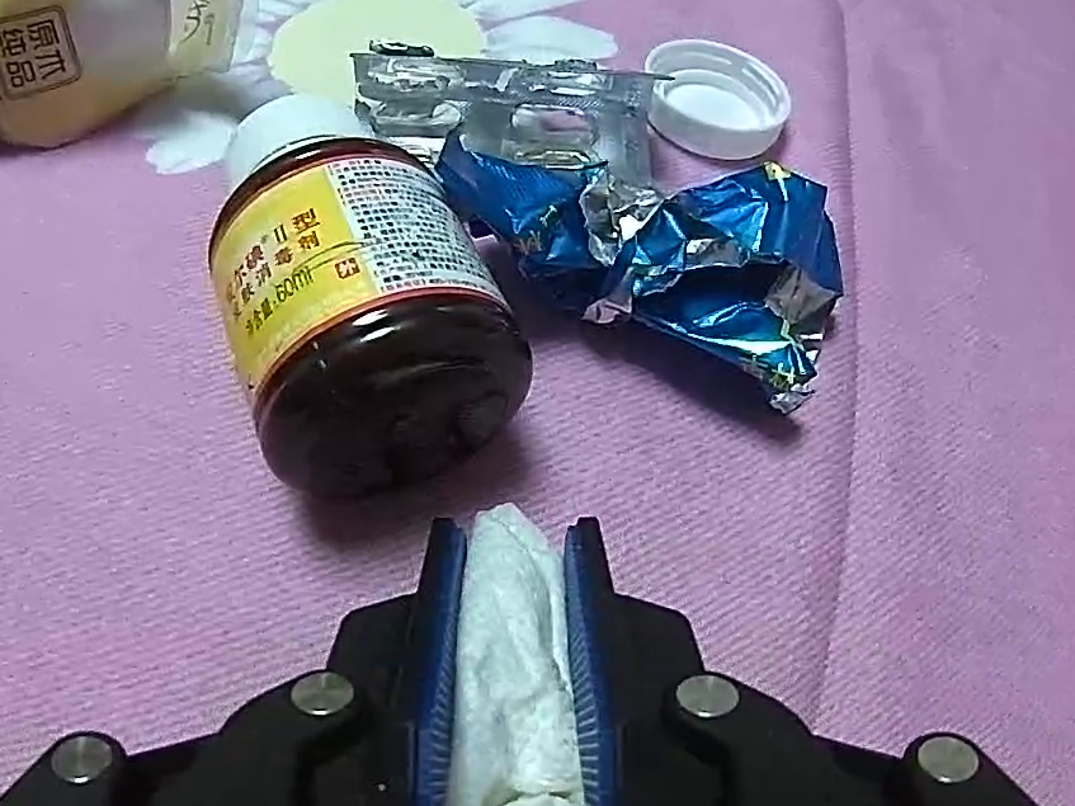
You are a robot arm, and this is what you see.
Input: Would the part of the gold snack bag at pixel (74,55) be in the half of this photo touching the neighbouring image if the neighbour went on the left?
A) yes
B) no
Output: A
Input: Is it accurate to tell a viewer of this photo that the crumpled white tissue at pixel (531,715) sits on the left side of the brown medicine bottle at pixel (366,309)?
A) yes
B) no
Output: B
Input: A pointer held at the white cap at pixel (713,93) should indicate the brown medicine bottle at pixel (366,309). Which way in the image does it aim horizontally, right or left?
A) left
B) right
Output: A
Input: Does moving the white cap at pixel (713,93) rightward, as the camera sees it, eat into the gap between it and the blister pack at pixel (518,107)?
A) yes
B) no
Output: B
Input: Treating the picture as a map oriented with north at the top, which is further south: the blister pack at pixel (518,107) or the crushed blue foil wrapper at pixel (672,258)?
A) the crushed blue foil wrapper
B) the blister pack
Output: A
